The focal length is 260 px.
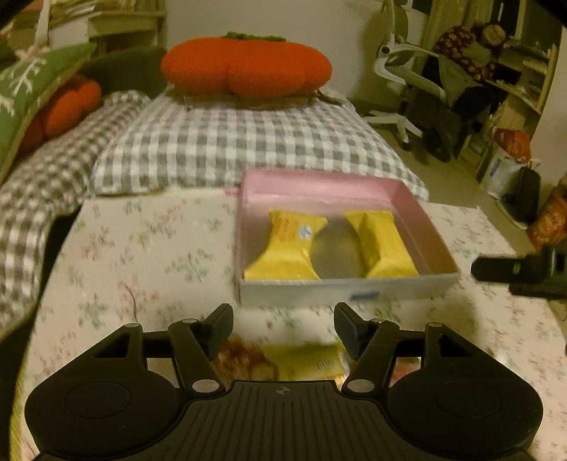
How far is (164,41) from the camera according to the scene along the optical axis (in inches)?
56.33

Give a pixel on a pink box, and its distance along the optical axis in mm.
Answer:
(319, 192), 396 mm

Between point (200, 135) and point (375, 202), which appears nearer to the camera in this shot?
point (200, 135)

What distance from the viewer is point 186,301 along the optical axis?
0.821 feet

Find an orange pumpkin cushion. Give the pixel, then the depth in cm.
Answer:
[245,66], 37.1 cm

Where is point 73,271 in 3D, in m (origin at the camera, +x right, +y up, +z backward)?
(-0.252, -0.031, -0.241)

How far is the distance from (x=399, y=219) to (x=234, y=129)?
0.968 feet

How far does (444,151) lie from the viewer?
1485 mm

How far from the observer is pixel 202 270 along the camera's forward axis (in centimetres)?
28.1

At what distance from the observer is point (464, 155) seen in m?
1.57

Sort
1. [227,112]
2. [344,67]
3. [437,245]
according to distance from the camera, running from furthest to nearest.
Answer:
[344,67]
[227,112]
[437,245]

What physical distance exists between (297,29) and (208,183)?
1903 millimetres

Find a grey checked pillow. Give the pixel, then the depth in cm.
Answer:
[230,142], 37.1 cm

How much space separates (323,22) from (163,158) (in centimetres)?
196.1

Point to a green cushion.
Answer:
(25, 92)

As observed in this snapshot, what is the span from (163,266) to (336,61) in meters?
2.14

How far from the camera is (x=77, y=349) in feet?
0.61

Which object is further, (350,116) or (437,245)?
(350,116)

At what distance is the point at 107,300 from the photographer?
231 millimetres

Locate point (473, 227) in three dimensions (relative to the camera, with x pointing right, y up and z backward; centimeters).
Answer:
(36.9, 3.4, -42.2)

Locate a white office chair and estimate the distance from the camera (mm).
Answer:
(400,71), 1256 mm

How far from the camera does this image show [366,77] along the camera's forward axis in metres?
1.81
